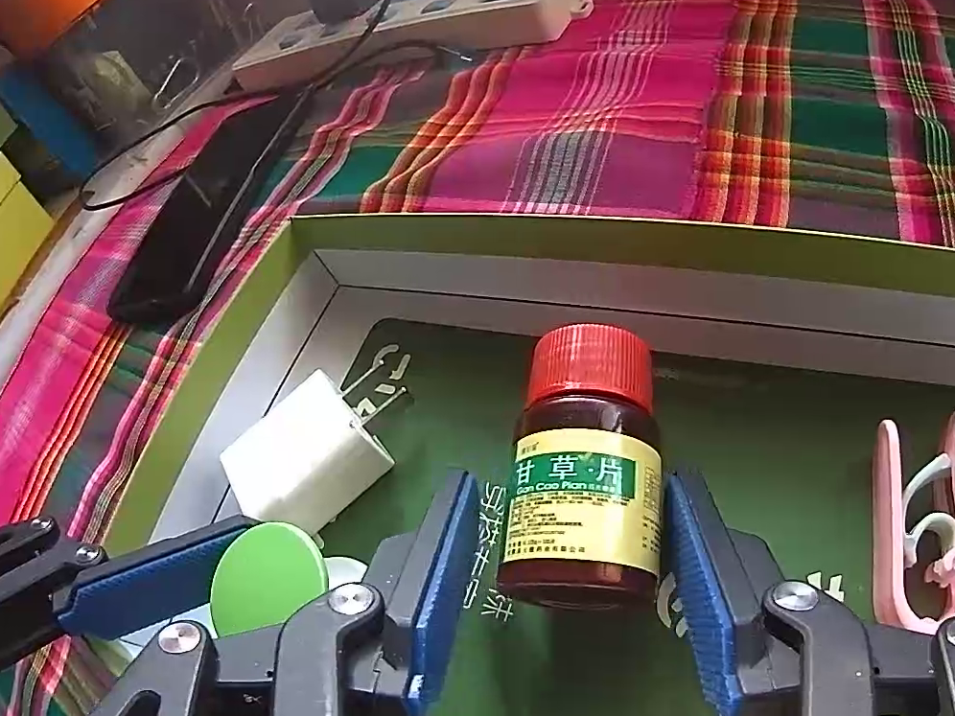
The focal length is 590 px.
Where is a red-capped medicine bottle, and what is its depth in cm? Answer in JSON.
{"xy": [582, 522], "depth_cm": 9.9}
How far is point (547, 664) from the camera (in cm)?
11.4
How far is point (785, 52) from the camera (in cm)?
22.9
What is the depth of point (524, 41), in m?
0.280
